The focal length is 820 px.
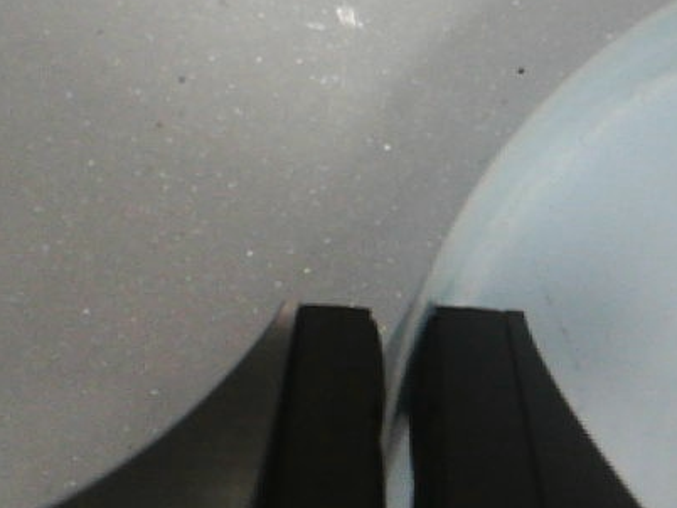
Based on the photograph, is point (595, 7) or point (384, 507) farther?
point (595, 7)

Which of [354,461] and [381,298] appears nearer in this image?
[354,461]

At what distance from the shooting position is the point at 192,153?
0.429 feet

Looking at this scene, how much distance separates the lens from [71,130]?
129 millimetres

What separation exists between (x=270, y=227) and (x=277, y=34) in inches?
1.23

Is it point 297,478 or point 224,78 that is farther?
point 224,78

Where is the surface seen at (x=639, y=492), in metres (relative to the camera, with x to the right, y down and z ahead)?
(0.049, 0.039, 0.135)

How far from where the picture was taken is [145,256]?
0.130 meters

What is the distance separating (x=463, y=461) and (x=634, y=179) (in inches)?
2.77

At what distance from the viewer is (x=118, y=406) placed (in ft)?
0.425

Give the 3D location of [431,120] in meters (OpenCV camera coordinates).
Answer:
(0.015, -0.022, 0.134)

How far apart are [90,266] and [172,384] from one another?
0.86 inches

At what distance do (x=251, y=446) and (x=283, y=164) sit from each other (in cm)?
5.9

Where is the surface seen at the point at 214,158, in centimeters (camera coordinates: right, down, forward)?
(-1.9, -1.5, 13.1)

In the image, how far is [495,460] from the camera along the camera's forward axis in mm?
85

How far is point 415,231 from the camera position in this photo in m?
0.133

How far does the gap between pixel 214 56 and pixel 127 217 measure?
2.9cm

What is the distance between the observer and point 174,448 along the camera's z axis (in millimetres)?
83

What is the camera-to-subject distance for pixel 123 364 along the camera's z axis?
130 millimetres

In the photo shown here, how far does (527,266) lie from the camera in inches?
5.24

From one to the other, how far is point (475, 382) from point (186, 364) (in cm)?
5.1
